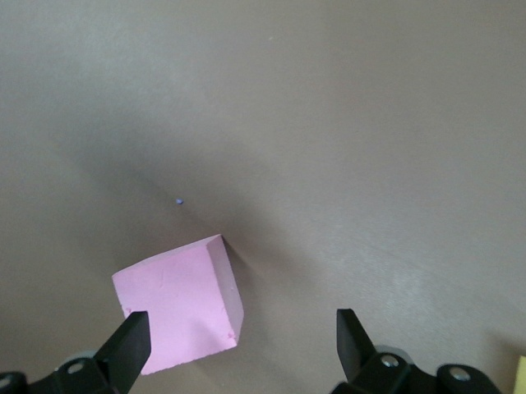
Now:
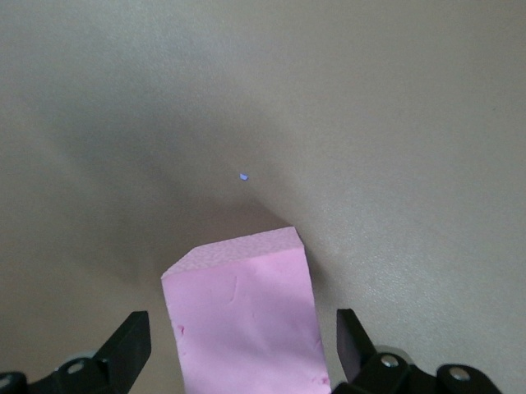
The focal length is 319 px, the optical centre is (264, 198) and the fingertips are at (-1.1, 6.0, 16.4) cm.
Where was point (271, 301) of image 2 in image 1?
[188, 284]
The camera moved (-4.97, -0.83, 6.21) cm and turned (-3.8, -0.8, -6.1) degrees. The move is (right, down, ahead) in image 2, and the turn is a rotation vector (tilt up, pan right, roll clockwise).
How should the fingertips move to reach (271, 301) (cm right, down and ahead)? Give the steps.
Same point in image 1: (188, 284)
Lens distortion: small
Corrected for the turn = (188, 284) rotated by (3.8, 0.8, 6.1) degrees = (186, 253)
Parallax in x = 186 - 271 = -85 px
Pixels from centre = 186 - 264 = -78 px
Depth = (focal length × move right - pixels from centre × move ahead) / parallax = (319 × (-4.97) - (-78) × 6.21) / (-85) = (-1585.43 - (-484.38)) / (-85) = -1101.05 / (-85) = 13.0 cm
Right of the camera = (x - centre x) × depth / focal length = (271 - 264) × 13.0 / 319 = 0.3 cm
Down from the camera = (y - centre y) × depth / focal length = (301 - 198) × 13.0 / 319 = 4.2 cm
Offset = (right, down, depth) - fingertips = (0.3, 4.2, 13.0) - (-1.1, 6.0, 16.4) = (1.4, -1.8, -3.4) cm
Between the fingers? no
